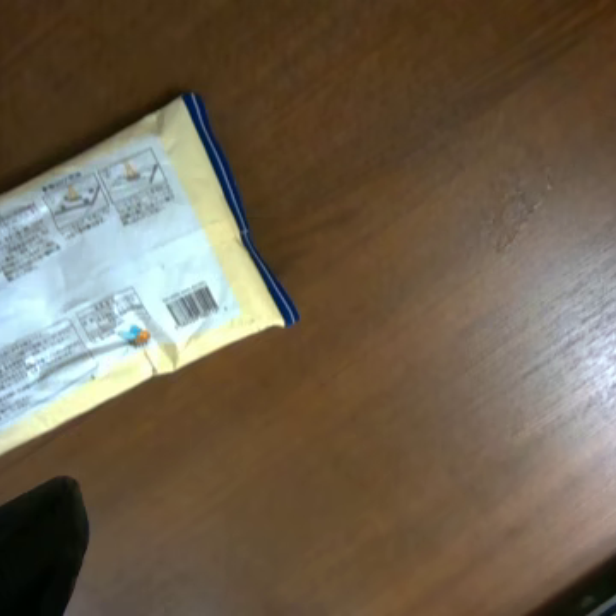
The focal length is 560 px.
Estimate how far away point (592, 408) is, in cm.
37.1
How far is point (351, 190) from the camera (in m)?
0.330
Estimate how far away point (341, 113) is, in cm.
32.0
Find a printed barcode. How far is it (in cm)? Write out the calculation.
Pixel: (190, 305)
Edges: (171, 315), (211, 295)
Size in the image = √((211 − 171)² + (315 − 295)²) = 45 px
True size ≈ 2.5 cm
Depth = focal length × true size / size in the image = 560 × 2.5 / 45 = 31.1 cm
